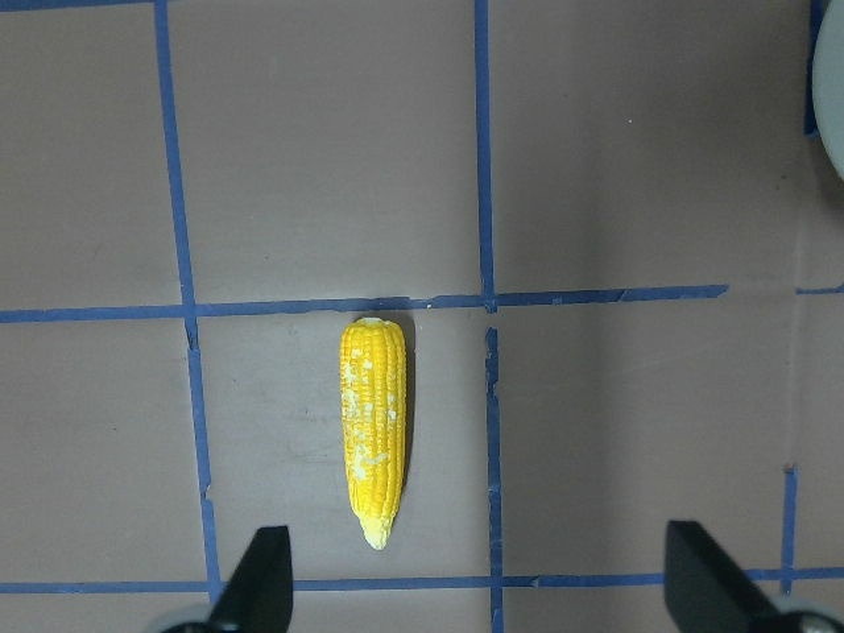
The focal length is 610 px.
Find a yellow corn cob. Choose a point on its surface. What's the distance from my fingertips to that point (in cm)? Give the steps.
Where the fingertips would meet: pixel (473, 538), depth ≈ 16.0 cm
Yellow corn cob: pixel (373, 372), depth ≈ 43.9 cm
Forward = object depth - fingertip depth = 43.9 - 16.0 = 27.9 cm
Right of the fingertips ≈ -5.0 cm
Down from the fingertips ≈ -1.9 cm
Total distance = √(forward² + right² + down²) = √(27.9² + (-5.0)² + (-1.9)²) = 28.4 cm
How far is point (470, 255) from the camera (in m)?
0.475
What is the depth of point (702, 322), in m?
0.477
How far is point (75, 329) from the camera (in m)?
0.493
